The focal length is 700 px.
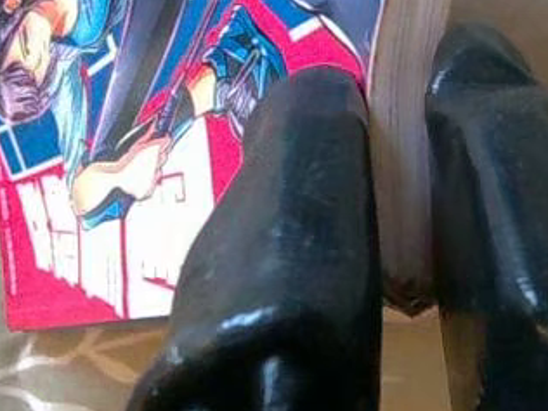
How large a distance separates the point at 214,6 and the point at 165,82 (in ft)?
0.096

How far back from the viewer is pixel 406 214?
81 millimetres

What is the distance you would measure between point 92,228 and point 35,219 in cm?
3.3

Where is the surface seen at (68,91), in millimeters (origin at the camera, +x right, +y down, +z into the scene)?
(-65, -37, 227)

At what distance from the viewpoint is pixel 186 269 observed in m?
0.067

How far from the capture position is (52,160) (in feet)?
0.781

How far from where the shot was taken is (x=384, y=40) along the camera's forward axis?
0.083m

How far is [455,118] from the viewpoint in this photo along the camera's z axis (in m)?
0.071

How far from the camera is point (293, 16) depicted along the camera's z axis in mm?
123

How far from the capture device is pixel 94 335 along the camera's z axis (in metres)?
0.218

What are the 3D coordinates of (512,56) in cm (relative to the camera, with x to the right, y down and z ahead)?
(2.8, -1.8, 7.7)

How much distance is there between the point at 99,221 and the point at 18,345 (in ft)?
0.169

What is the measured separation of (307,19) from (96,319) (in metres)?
0.131

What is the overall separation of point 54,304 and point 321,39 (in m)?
0.145

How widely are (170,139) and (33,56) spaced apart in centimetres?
10.0

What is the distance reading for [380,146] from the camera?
0.268 ft

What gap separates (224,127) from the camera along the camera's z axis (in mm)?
147

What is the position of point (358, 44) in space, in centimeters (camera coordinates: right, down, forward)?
(1.2, -2.4, 10.0)
